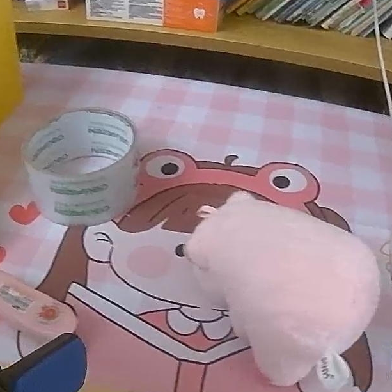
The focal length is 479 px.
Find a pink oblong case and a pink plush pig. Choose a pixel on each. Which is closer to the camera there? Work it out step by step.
Pink oblong case: at (23, 304), depth ≈ 24.4 cm
Pink plush pig: at (286, 291), depth ≈ 21.5 cm
Comparison: 21.5 < 24.4
Closer: pink plush pig
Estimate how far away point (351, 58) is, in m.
0.453
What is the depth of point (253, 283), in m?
0.224
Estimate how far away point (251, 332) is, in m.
0.230
